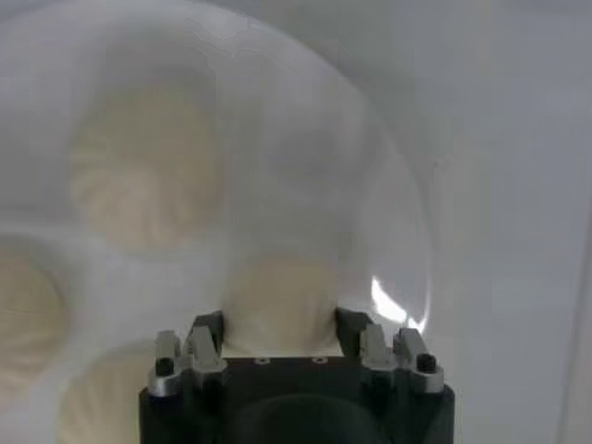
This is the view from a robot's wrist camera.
<question>Please report the distance between the lens and the point at (35, 327). Reply in plain English.</question>
<answer>The point at (35, 327) has a depth from the camera of 0.196 metres.</answer>
<question>Can you tell how far the point at (127, 422) is from the camera? Reply in plain English.</question>
<answer>The point at (127, 422) is at a depth of 0.229 metres.</answer>
<question>Compute the depth of the point at (103, 80) in camera coordinates. Reply in plain English.</question>
<answer>The range from the camera to the point at (103, 80) is 0.199 metres.</answer>
<question>I need to know which is nearer the camera, the point at (438, 317) or the point at (318, 256). Reply in plain English.</question>
<answer>From the camera's viewpoint, the closer of the point at (438, 317) and the point at (318, 256) is the point at (318, 256).</answer>
<question>Give me the depth of the point at (497, 302). Reply in plain English.</question>
<answer>The estimated depth of the point at (497, 302) from the camera is 0.305 metres.</answer>
<question>Estimate the real-world distance between the point at (127, 422) and the point at (52, 420). Reply in plain English.</question>
<answer>As the crow flies, the point at (127, 422) to the point at (52, 420) is 0.041 metres.</answer>
<question>distance from camera to the point at (52, 420)? Reply in plain English.</question>
<answer>Seen from the camera, the point at (52, 420) lies at a depth of 0.209 metres.</answer>
<question>What is the direct line distance between the point at (318, 256) and the point at (497, 302)? Reply in plain English.</question>
<answer>The direct distance between the point at (318, 256) and the point at (497, 302) works out to 0.151 metres.</answer>
